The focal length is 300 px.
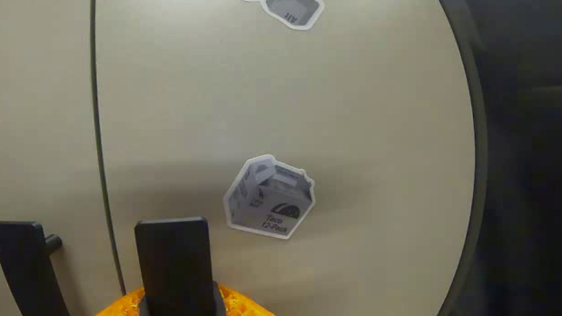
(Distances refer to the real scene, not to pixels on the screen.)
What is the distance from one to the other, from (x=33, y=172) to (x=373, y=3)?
9.53 inches

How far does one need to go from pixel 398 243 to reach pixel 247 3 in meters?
0.189

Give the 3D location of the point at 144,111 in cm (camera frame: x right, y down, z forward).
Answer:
(-6.6, -2.7, 13.0)

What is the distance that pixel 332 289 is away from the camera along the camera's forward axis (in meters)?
0.167

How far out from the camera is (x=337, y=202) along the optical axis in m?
0.162

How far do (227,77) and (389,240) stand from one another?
14.9 cm

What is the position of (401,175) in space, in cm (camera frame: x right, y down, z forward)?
(7.8, 1.2, 17.4)

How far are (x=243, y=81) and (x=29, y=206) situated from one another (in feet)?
0.466

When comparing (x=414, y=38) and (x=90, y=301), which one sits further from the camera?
(x=414, y=38)

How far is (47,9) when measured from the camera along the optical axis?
108mm

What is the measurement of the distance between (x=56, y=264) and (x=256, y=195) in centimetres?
12.4

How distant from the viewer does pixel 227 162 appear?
143mm

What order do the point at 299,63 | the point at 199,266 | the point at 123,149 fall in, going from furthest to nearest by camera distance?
the point at 299,63 → the point at 123,149 → the point at 199,266

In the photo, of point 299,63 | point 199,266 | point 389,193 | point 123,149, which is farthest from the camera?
point 389,193

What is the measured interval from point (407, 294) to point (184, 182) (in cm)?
19.0

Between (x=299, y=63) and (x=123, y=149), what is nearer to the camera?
(x=123, y=149)

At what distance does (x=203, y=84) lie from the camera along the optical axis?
0.138m

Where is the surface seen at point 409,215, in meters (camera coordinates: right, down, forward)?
(0.088, 0.041, 0.178)

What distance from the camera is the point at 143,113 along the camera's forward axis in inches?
5.12

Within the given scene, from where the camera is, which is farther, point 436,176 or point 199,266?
point 436,176

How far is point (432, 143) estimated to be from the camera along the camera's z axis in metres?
0.180

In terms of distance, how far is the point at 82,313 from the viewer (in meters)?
0.123

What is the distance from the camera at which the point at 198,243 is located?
0.105 metres
